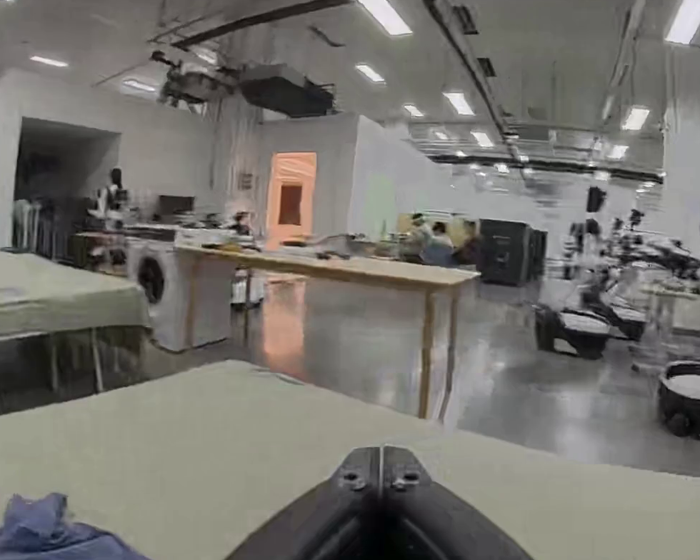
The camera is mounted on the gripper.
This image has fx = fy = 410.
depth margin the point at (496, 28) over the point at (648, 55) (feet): 4.6
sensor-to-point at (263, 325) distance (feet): 11.9
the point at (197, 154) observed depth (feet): 24.8
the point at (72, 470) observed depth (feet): 1.9
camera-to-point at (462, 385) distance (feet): 8.4
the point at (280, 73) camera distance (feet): 19.8
